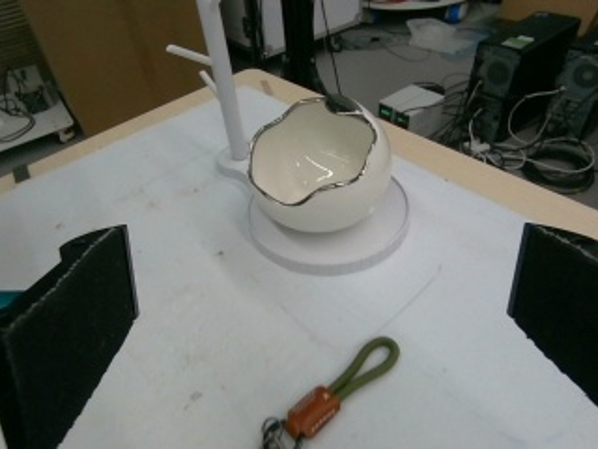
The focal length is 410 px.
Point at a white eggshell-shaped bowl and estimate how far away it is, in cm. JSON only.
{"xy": [320, 152], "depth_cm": 42.0}
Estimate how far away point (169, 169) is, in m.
0.532
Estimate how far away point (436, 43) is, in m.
2.332
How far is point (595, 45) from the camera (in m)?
1.326
